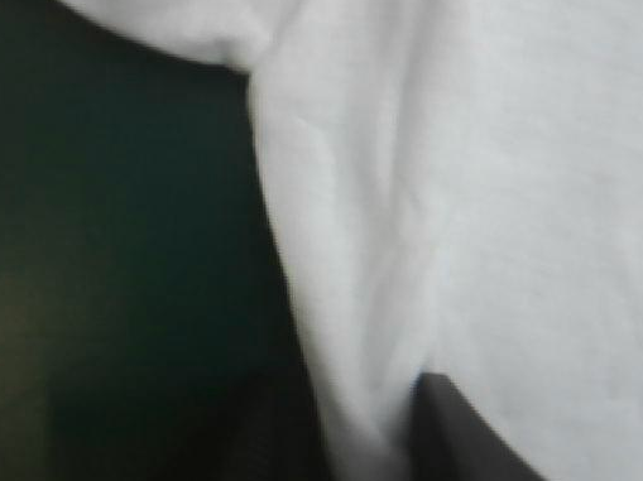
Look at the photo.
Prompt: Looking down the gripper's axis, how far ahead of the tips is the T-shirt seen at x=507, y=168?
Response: 0.018 meters

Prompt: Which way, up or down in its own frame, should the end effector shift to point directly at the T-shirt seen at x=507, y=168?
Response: up

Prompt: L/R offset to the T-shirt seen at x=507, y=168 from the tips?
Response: right: 0.030 meters

